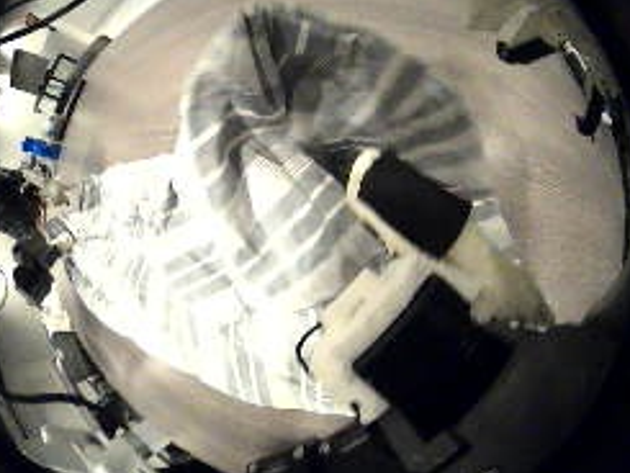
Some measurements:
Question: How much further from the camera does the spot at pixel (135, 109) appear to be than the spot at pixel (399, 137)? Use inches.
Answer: 2.5 inches

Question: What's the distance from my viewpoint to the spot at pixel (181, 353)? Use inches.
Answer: 6.4 inches

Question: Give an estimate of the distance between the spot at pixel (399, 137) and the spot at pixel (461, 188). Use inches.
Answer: 2.3 inches

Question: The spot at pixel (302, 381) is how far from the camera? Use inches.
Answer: 5.4 inches

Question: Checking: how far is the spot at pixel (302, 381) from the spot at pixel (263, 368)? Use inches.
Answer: 1.3 inches

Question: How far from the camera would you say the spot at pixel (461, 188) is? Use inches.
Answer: 4.9 inches

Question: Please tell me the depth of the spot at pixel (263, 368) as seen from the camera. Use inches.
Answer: 5.6 inches

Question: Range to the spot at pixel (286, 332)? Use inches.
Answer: 5.5 inches

